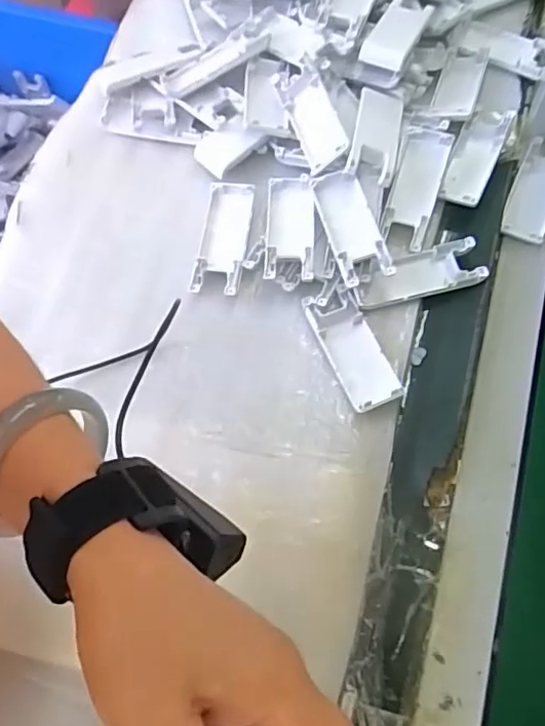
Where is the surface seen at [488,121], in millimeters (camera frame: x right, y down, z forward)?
(197, -220, 555)

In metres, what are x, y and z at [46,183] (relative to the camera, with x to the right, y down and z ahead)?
(-0.200, -0.159, 0.543)

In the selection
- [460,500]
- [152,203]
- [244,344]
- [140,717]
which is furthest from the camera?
[152,203]

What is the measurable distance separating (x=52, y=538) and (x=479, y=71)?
559mm

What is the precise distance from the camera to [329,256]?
49.0 centimetres

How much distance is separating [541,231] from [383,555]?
30.1 cm

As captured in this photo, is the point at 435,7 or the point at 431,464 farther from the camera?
the point at 435,7

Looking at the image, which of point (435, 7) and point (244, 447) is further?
point (435, 7)

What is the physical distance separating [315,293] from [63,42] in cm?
54.1

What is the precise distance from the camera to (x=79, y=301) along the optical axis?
0.495 meters

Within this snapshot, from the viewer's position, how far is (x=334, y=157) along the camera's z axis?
502 mm

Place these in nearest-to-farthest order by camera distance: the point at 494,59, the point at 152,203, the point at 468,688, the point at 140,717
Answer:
the point at 140,717 < the point at 468,688 < the point at 152,203 < the point at 494,59

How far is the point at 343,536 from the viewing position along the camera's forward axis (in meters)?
0.406

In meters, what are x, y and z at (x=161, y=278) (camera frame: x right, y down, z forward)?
(-0.091, -0.069, 0.498)

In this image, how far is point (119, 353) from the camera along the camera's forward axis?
0.474 metres

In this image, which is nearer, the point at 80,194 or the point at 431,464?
the point at 431,464

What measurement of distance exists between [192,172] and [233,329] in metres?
0.160

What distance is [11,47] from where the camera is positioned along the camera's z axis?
2.623ft

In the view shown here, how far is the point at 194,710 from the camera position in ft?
0.626

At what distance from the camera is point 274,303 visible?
0.488m

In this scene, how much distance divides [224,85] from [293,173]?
108 millimetres

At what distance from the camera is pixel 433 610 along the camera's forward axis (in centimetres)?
39.1

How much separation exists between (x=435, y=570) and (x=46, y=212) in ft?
1.415
